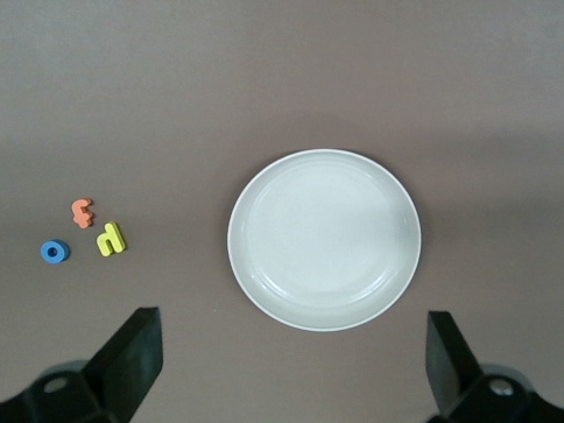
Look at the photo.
Straight-line range from the fingertips to the beige plate at <323, 240>: 32 centimetres.
